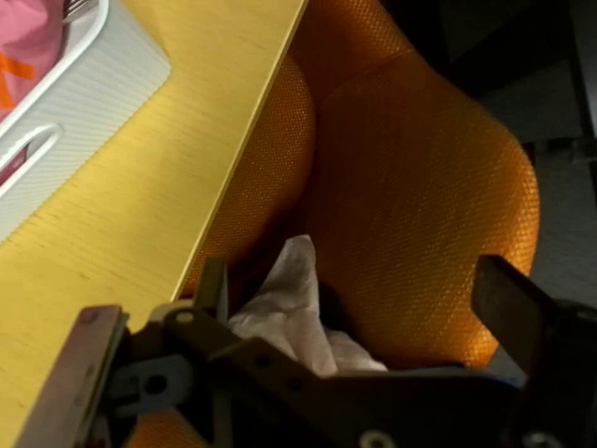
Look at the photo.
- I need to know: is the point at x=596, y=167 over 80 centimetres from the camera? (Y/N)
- N
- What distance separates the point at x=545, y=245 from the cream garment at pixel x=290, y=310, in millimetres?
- approx. 946 millimetres
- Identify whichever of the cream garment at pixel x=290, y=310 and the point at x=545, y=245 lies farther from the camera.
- the point at x=545, y=245
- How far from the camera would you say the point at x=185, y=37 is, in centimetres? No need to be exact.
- approx. 39 centimetres
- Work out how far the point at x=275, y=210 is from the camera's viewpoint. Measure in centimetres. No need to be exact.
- approx. 69 centimetres
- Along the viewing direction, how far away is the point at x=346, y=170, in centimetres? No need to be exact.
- approx. 57 centimetres
